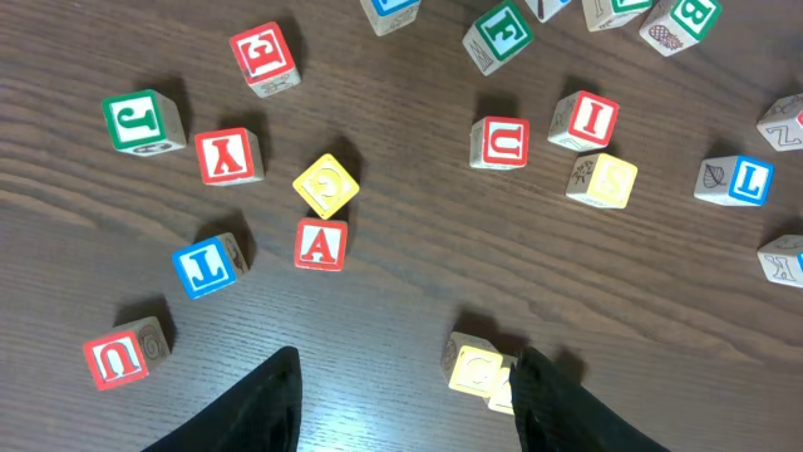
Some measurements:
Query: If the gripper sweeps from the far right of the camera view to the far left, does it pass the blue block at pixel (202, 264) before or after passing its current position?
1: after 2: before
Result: 1
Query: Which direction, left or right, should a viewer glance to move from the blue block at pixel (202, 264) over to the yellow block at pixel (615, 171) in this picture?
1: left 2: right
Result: 2
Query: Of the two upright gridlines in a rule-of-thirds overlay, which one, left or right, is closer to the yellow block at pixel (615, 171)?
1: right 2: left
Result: 1
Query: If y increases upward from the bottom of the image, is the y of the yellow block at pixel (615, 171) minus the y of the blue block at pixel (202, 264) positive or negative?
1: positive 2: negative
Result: 1
